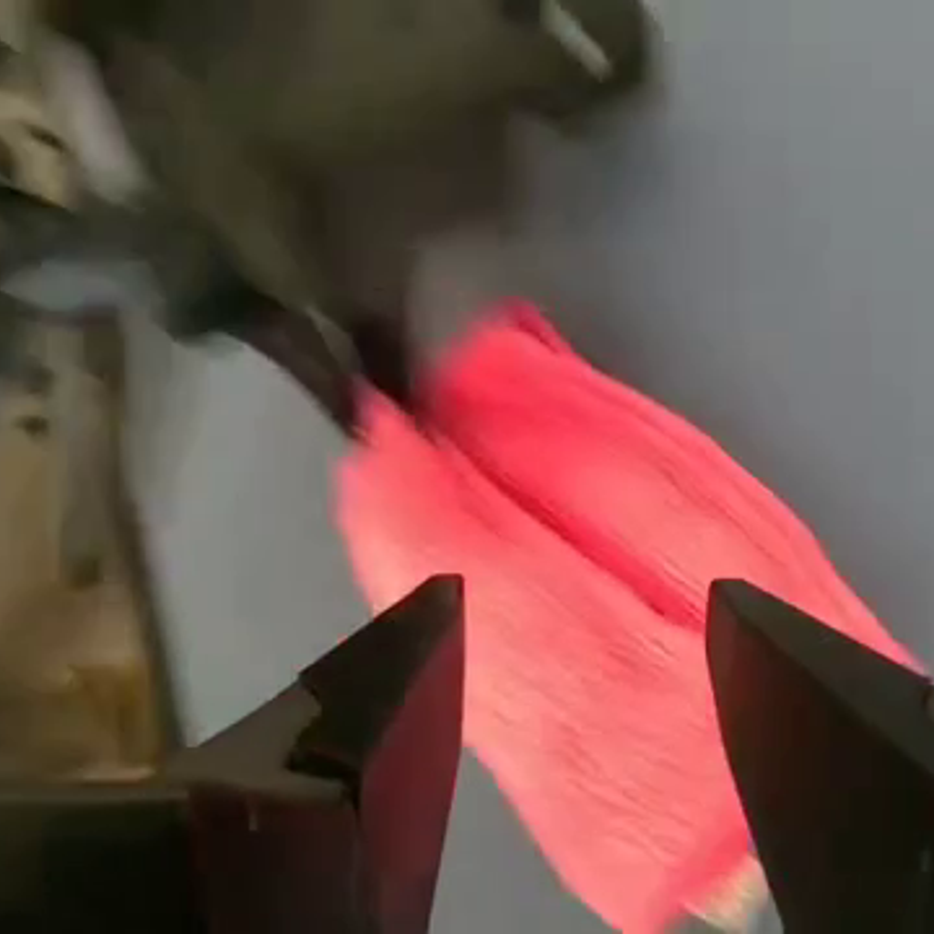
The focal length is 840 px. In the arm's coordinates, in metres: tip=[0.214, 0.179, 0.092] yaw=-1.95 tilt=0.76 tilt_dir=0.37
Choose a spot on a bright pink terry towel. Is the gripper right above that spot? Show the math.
Bright pink terry towel: pixel (629, 489)
Where the gripper would land: (805, 614)
Gap right in the image: about -0.039 m
Gap up in the image: about 0.032 m
Image right, in the arm's axes = (cos(yaw), sin(yaw)) = (cos(-1.95), sin(-1.95)) = (-0.370, -0.929)
Image up, in the arm's axes = (-sin(yaw), cos(yaw)) = (0.929, -0.370)
Move = gap right * image right + gap up * image up = -0.039 * (-0.370, -0.929) + 0.032 * (0.929, -0.370) = (0.044, 0.024) m
Target = tip + move = (0.214, 0.179) + (0.044, 0.024) = (0.258, 0.203) m
Distance to move = sqrt(0.044^2 + 0.024^2) = 0.050 m
Lined up (within 0.02 m)? 0.050 >= 0.02, so no
